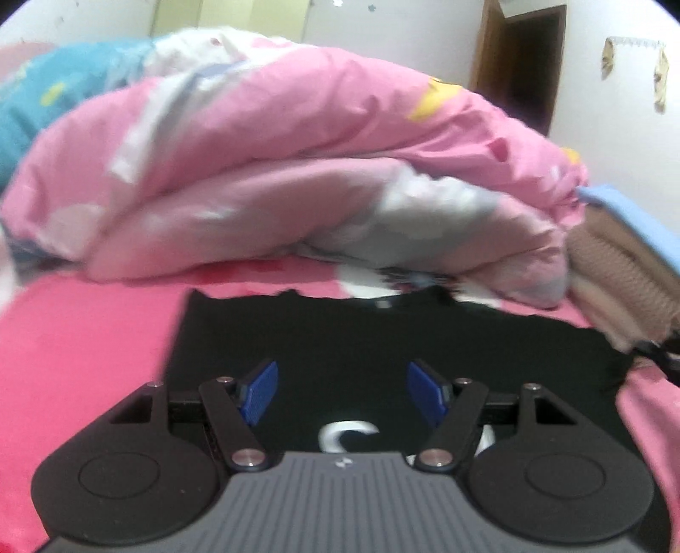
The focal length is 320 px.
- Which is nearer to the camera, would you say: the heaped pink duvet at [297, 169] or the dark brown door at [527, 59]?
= heaped pink duvet
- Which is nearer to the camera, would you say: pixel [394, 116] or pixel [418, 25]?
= pixel [394, 116]
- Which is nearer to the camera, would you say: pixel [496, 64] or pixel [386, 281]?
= pixel [386, 281]
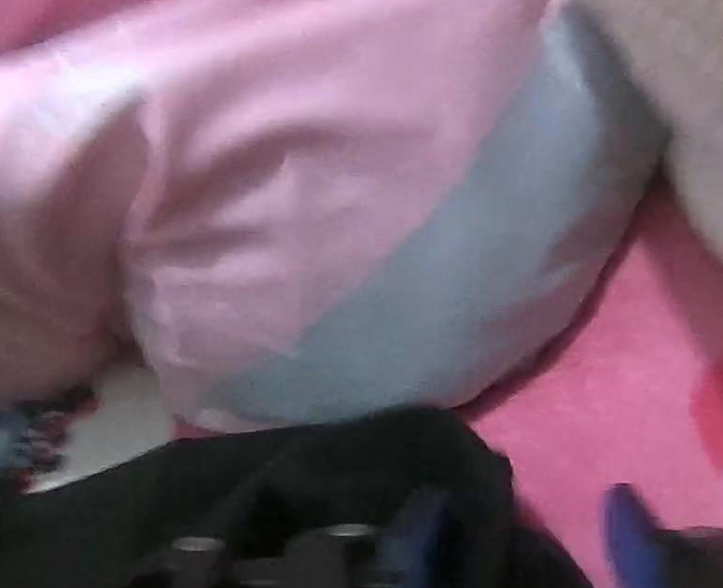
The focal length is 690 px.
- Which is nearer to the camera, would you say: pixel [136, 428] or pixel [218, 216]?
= pixel [218, 216]
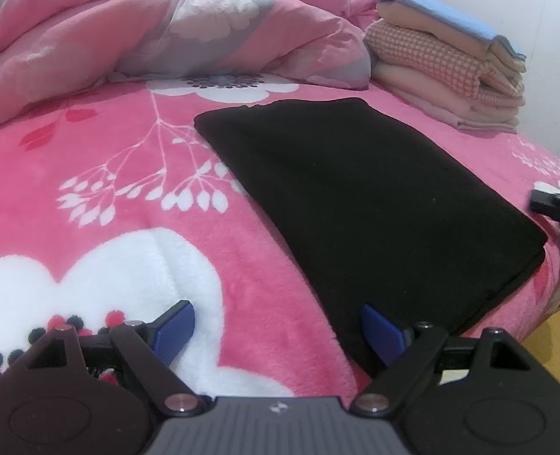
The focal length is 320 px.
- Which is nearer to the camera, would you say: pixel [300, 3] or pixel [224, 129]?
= pixel [224, 129]
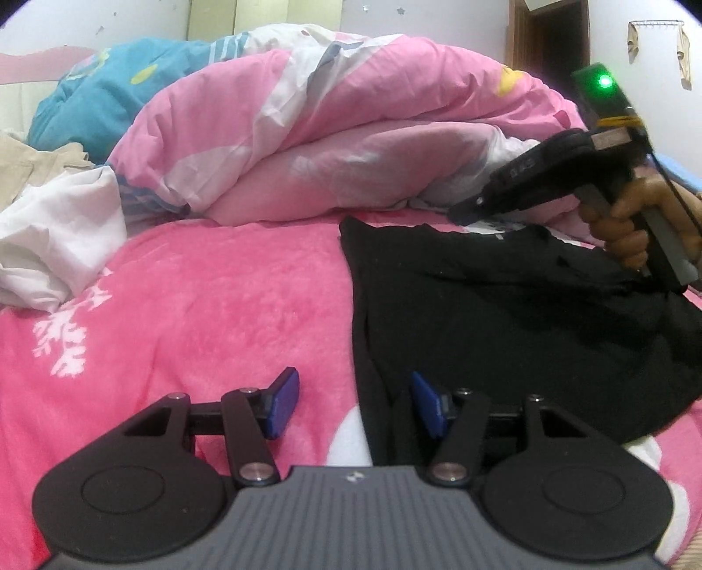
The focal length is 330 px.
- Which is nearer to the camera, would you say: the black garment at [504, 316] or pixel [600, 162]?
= pixel [600, 162]
